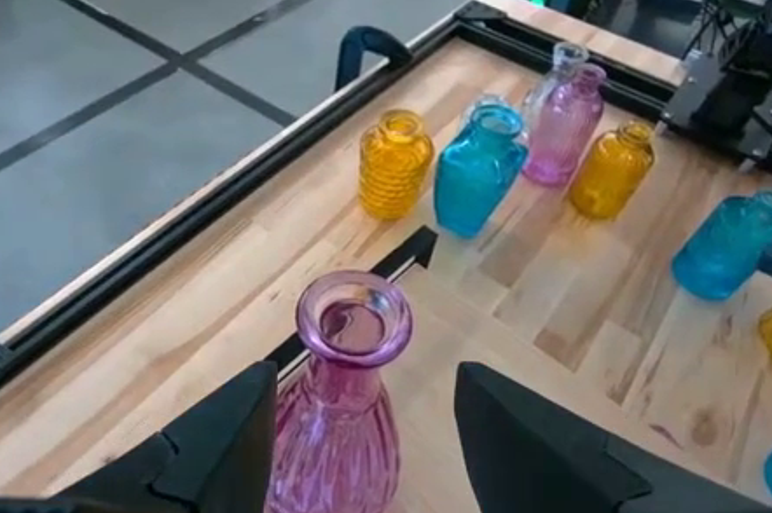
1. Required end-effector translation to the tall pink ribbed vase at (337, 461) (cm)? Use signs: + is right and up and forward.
-0.5, -7.8, 8.1
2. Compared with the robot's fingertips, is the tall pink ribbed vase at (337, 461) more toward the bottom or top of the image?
bottom
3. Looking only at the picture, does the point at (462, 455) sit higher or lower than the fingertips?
lower
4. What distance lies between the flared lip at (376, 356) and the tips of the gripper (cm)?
5.7
